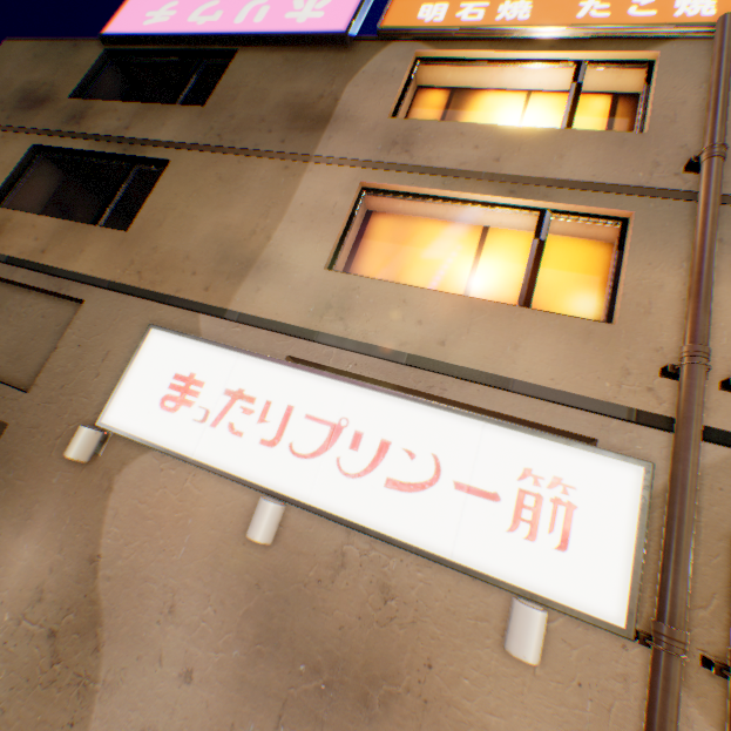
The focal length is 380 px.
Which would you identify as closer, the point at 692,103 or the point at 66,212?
the point at 692,103

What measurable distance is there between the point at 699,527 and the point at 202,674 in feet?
16.7

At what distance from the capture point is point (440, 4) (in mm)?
6807

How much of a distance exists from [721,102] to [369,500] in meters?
6.43

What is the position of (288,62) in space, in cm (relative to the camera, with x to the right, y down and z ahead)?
(-150, -585, 726)

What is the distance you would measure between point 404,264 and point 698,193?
3599mm

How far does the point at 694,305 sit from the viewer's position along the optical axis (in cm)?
393

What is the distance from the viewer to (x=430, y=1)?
22.6 ft

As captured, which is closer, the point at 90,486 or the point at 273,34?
the point at 90,486

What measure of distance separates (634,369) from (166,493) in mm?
5646

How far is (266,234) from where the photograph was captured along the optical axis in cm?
581

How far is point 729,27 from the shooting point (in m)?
5.10

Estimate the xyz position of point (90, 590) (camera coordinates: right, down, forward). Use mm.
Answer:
(-3219, 2641, 4355)

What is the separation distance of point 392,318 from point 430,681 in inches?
151

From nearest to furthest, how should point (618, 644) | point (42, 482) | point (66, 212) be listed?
point (618, 644) → point (42, 482) → point (66, 212)

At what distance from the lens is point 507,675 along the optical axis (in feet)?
11.2

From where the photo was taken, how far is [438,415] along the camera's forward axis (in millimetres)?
4112

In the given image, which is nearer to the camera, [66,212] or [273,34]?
[273,34]

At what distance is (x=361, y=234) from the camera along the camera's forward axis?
621 centimetres

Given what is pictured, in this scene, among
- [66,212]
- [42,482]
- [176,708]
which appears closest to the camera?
[176,708]

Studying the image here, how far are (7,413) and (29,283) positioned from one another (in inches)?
93.0

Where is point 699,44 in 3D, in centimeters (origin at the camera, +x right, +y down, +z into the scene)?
(489, -471, 557)

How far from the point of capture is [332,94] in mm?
6692
